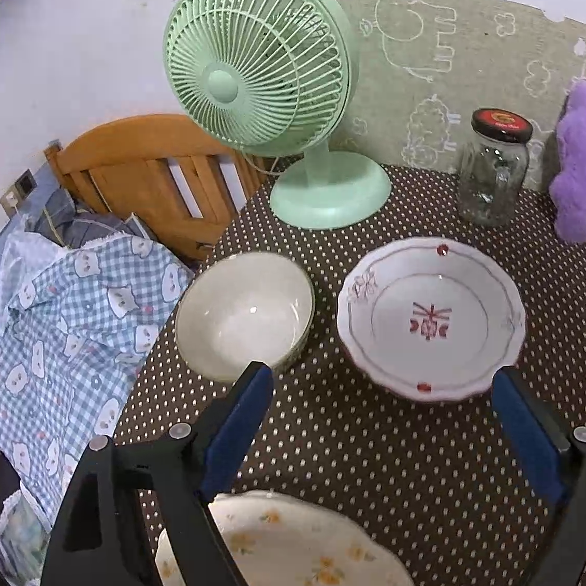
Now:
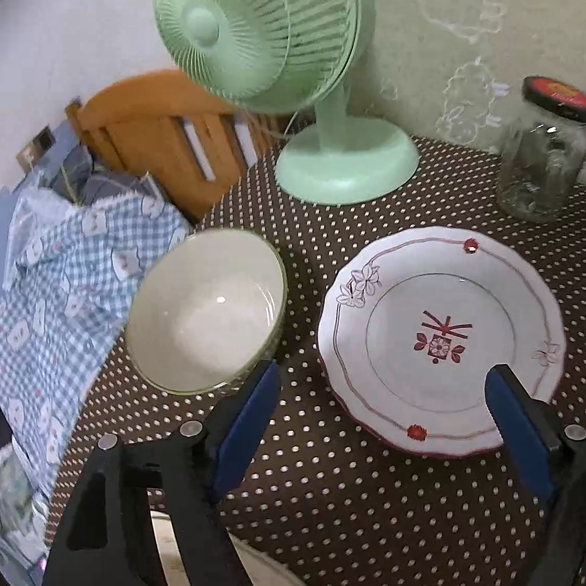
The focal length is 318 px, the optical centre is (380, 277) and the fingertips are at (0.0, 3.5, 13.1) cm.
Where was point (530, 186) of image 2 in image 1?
[485, 197]
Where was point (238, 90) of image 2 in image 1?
[251, 138]
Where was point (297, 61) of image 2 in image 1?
[302, 112]
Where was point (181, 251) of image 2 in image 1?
[213, 274]
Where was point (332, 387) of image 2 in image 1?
[355, 364]
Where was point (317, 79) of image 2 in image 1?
[318, 125]
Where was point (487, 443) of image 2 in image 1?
[477, 388]
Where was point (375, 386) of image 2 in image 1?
[386, 359]
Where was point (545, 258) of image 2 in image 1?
[503, 253]
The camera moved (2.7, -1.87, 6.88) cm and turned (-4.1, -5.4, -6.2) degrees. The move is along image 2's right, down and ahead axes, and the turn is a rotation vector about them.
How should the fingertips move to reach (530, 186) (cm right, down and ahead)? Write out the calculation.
Same point in image 1: (485, 197)
Lens distortion: too large to triangulate
Estimated depth ≈ 25.9 cm
Right of the camera ≈ 13.7 cm
Down from the camera ≈ -8.4 cm
From the fingertips = (right, down, depth) - fingertips = (13.7, -8.4, 25.9) - (0.0, 3.5, 13.1) = (13.7, -11.9, 12.8) cm
If I closed now, would that point be between the fingertips? no
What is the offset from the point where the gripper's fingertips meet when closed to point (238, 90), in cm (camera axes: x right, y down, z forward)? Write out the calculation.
Same point in image 1: (251, 138)
Lens distortion: too large to triangulate
Estimated depth ≈ 20.0 cm
Right of the camera ≈ -11.1 cm
Down from the camera ≈ -14.7 cm
From the fingertips = (right, down, depth) - fingertips = (-11.1, -14.7, 20.0) - (0.0, 3.5, 13.1) = (-11.1, -18.2, 6.9) cm
If I closed now, would that point be between the fingertips? no
